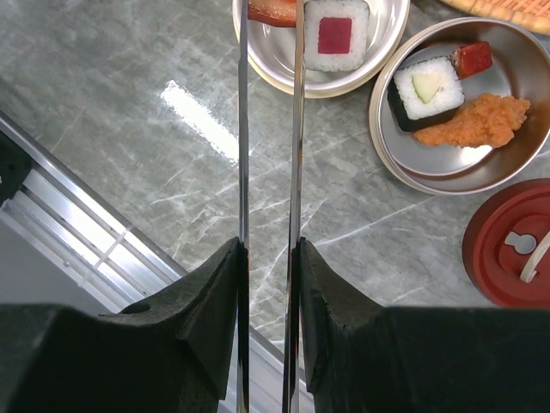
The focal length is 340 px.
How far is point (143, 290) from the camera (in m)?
0.345
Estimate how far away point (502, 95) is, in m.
0.247
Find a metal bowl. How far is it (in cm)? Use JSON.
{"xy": [445, 169], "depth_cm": 27.0}
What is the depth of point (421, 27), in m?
0.254
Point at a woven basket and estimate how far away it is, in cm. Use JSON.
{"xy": [534, 15], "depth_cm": 21.6}
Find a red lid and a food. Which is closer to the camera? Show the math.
Red lid: pixel (509, 227), depth ≈ 27.0 cm
Food: pixel (487, 120), depth ≈ 22.4 cm
Comparison: 22.4 < 27.0
Closer: food
